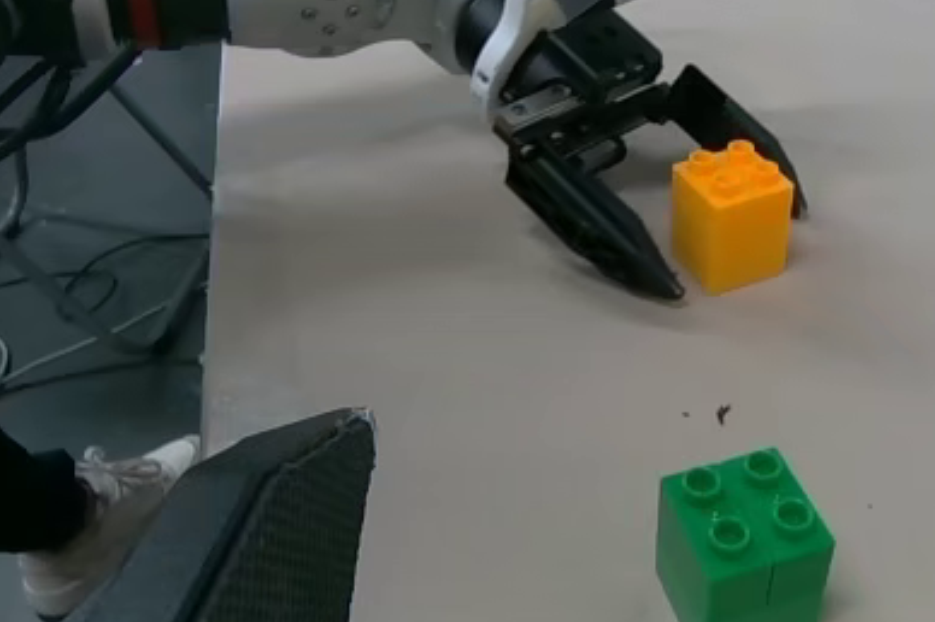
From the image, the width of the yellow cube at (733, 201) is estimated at 4.0 cm.
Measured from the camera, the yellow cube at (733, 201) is 30.8 cm away.
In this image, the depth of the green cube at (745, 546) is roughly 20.1 cm.
